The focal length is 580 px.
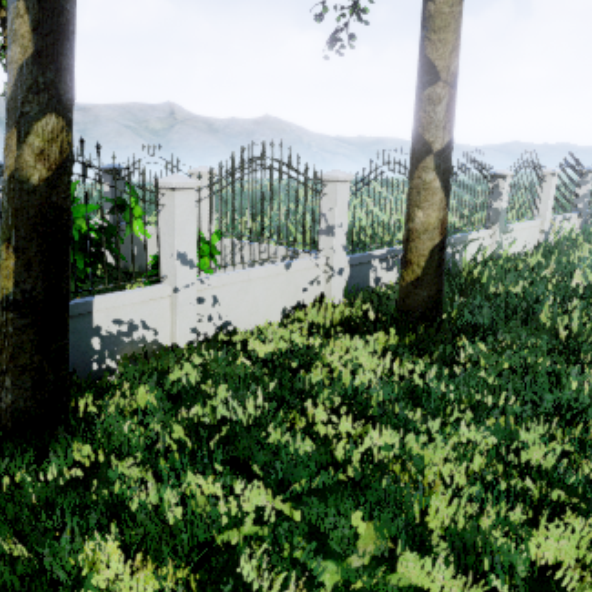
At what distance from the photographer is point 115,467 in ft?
14.7

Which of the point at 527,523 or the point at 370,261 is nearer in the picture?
the point at 527,523

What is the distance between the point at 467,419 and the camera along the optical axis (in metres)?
5.73

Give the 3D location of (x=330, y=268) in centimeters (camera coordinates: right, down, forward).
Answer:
(54, -42, 1002)

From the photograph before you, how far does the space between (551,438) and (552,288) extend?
674 centimetres

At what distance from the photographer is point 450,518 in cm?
413

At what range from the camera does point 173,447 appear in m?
4.81

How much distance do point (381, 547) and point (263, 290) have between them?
5466mm

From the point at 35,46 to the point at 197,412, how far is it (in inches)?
133

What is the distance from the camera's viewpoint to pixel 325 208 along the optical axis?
991 centimetres

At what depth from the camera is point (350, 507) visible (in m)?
4.24

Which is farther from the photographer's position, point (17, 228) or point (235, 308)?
point (235, 308)

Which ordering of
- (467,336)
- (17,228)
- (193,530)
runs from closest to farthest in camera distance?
(193,530), (17,228), (467,336)

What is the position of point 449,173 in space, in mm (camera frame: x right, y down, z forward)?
(1931, -1541, 7974)

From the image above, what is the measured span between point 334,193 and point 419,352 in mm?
3294

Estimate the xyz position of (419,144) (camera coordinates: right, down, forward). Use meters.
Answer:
(1.54, -1.90, 7.87)

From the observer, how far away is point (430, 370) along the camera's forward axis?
705 cm

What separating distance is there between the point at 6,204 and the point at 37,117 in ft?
2.51

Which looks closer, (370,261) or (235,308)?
(235,308)

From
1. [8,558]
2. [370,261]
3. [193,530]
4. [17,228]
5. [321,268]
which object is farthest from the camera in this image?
[370,261]

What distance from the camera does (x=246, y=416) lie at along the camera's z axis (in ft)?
18.6

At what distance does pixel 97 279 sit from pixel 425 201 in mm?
8391

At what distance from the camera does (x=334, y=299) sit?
1019 centimetres
